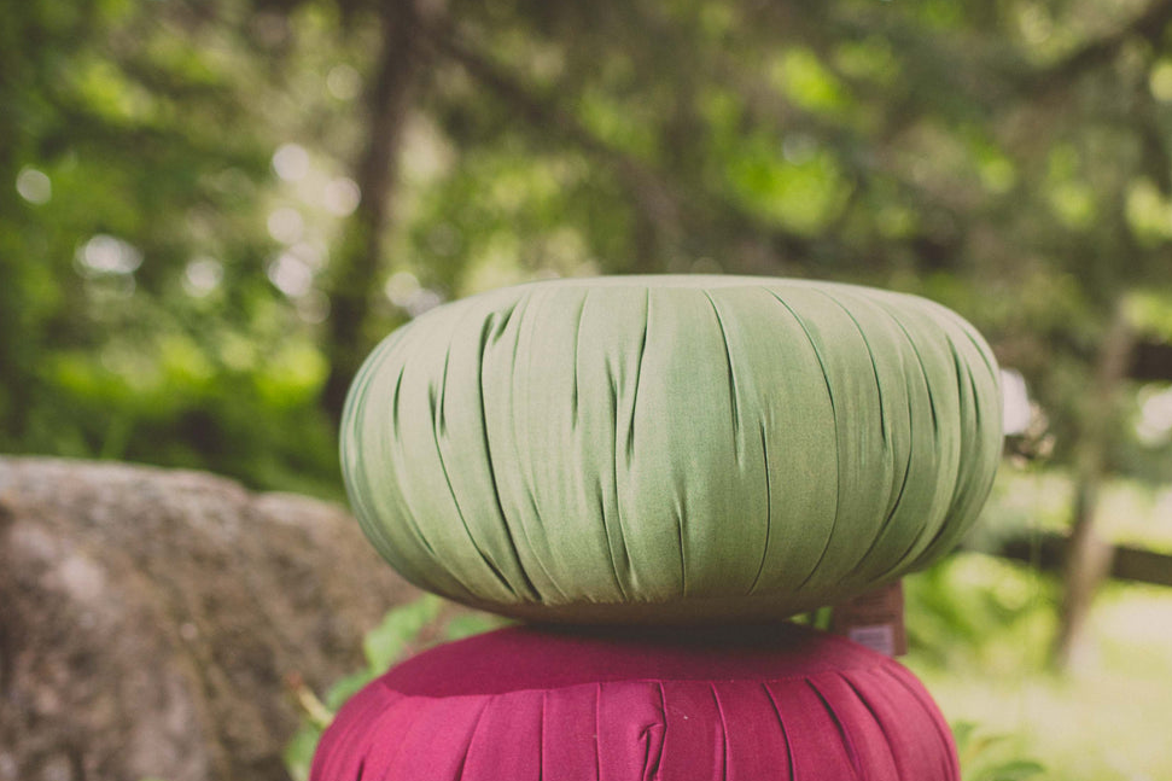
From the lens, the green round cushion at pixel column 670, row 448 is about 70.9 cm away.
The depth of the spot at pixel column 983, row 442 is 78.9 cm.
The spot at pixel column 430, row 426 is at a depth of 74.7 cm.
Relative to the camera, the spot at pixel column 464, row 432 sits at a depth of 73.4 cm.
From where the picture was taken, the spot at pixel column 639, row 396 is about 71.3 cm away.
